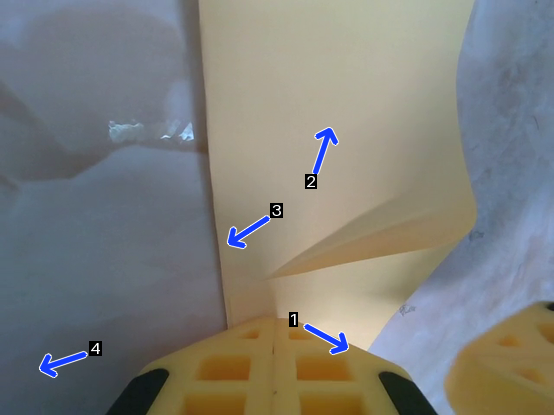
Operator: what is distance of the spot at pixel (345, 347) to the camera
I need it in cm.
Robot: 7
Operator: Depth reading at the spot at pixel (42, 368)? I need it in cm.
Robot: 6
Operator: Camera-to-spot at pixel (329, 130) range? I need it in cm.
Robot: 9
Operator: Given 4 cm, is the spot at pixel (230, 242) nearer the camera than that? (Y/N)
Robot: N.
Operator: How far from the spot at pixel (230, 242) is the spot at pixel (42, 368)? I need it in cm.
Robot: 4
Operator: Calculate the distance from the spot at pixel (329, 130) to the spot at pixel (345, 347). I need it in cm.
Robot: 5
